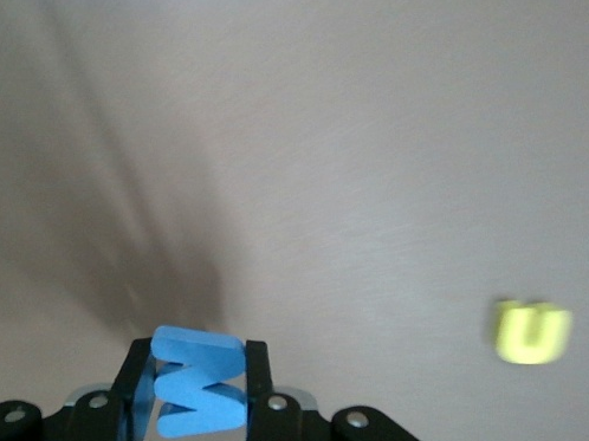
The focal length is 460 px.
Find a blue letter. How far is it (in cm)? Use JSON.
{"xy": [196, 384], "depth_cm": 15.0}
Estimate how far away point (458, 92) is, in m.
0.171
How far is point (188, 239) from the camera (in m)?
0.176
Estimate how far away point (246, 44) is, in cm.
16.4
